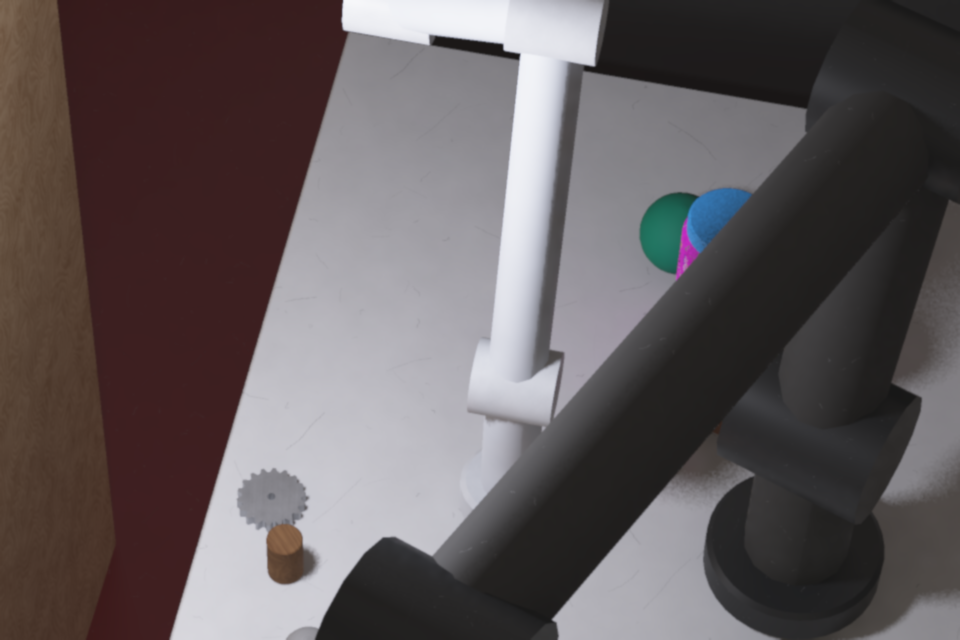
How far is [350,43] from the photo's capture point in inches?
109.43

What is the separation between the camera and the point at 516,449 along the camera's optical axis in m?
2.408

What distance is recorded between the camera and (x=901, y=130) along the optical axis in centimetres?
207.0

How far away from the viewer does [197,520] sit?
357.8 cm

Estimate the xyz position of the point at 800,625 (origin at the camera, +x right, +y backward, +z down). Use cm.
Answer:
(23.8, -242.2, 22.7)

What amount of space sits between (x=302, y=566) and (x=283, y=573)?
17 millimetres

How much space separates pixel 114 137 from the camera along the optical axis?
3.895 m

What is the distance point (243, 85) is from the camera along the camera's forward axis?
395.0 centimetres

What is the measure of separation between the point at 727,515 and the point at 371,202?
0.425 metres

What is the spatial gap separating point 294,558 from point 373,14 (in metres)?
0.430

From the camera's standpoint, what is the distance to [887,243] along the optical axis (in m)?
2.160

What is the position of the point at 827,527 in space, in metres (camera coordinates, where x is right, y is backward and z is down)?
(0.252, -2.370, 0.151)

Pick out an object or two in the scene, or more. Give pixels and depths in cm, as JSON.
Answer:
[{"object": "cylinder", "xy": [285, 554], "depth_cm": 242.3}]

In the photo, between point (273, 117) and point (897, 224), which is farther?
point (273, 117)

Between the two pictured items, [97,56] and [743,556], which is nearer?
[743,556]

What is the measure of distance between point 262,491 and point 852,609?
45.6 centimetres

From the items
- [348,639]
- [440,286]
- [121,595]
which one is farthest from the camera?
[121,595]

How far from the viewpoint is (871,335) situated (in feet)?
7.275
